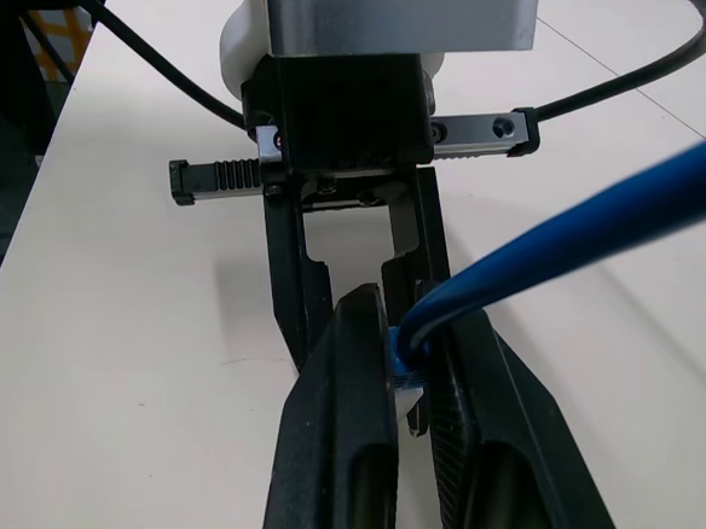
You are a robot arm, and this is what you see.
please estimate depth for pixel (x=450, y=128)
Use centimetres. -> about 13.3 centimetres
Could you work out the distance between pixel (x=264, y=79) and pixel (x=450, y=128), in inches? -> about 2.1 inches
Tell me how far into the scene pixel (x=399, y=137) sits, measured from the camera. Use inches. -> about 4.5 inches
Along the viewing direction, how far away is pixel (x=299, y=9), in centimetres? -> about 7.2 centimetres
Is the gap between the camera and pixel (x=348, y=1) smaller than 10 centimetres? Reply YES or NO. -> YES
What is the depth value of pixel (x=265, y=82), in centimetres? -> about 11.7 centimetres
